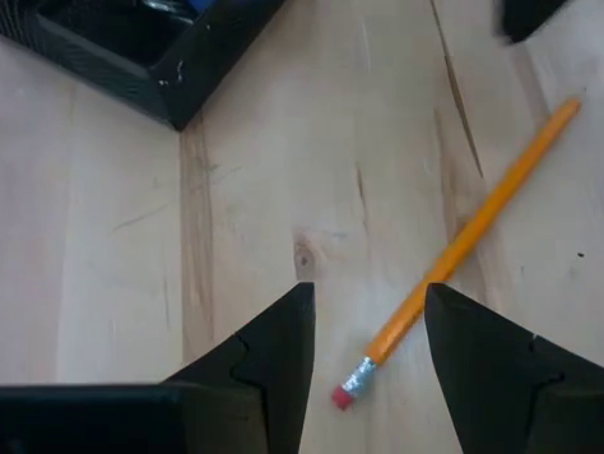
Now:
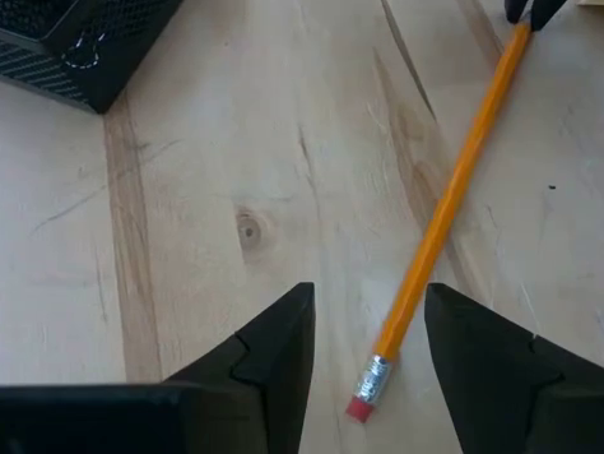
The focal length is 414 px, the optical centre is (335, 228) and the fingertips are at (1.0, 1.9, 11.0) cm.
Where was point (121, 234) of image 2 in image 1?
[188, 247]
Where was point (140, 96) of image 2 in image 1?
[214, 117]
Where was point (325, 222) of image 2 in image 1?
[374, 260]
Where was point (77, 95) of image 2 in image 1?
[163, 115]
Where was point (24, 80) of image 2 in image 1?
[116, 93]
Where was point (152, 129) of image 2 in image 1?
[223, 151]
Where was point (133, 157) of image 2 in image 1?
[204, 175]
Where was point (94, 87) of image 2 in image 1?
[178, 107]
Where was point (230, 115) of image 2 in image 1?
[294, 151]
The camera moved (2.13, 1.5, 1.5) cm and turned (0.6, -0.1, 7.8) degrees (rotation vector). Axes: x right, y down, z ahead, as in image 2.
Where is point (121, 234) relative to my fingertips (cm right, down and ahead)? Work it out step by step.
Match in image 1: (188, 247)
Lens distortion: small
Corrected for the turn = (188, 247) rotated by (-0.6, 0.1, -7.8) degrees = (193, 271)
Shift in x = 193 − 121 = 72 px
Pixels from centre = 193 − 335 = -142 px
Depth = (focal length × move right − pixels from centre × move ahead) / shift = (414 × 2.13 − (-142) × 1.5) / 72 = (881.82 − (-213)) / 72 = 1094.82 / 72 = 15.2 cm
Right of the camera = (x − centre x) × depth / focal length = (121 − 335) × 15.2 / 414 = -7.9 cm
Down from the camera = (y − centre y) × depth / focal length = (234 − 228) × 15.2 / 414 = 0.2 cm
From the fingertips = (right, down, depth) − fingertips = (-7.9, 0.2, 15.2) − (1.0, 1.9, 11.0) = (-8.9, -1.7, 4.2) cm
Between the fingers? no
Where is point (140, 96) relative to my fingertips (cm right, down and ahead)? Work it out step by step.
Match in image 1: (214, 117)
Lens distortion: small
Corrected for the turn = (214, 117) rotated by (-0.6, 0.1, -7.8) degrees = (201, 139)
Shift in x = 201 − 140 = 61 px
Pixels from centre = 201 − 335 = -134 px
Depth = (focal length × move right − pixels from centre × move ahead) / shift = (414 × 2.13 − (-134) × 1.5) / 61 = (881.82 − (-201)) / 61 = 1082.82 / 61 = 17.8 cm
Right of the camera = (x − centre x) × depth / focal length = (140 − 335) × 17.8 / 414 = -8.4 cm
Down from the camera = (y − centre y) × depth / focal length = (96 − 228) × 17.8 / 414 = -5.7 cm
From the fingertips = (right, down, depth) − fingertips = (-8.4, -5.7, 17.8) − (1.0, 1.9, 11.0) = (-9.4, -7.6, 6.8) cm
Between the fingers? no
